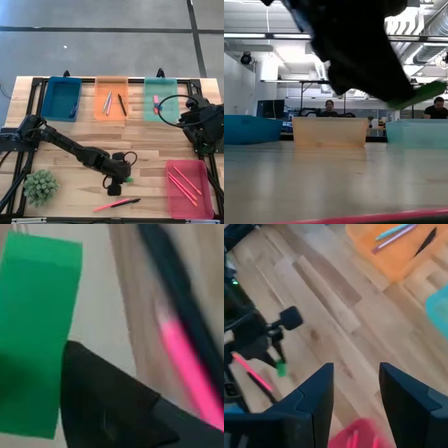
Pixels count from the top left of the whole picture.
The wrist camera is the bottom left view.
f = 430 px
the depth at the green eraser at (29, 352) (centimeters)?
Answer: 9.2
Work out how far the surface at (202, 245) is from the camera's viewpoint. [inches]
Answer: 8.5
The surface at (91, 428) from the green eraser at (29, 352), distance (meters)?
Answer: 0.020
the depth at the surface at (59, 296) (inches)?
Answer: 3.5
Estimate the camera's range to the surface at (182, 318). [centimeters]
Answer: 20.2
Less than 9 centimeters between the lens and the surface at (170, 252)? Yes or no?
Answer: no
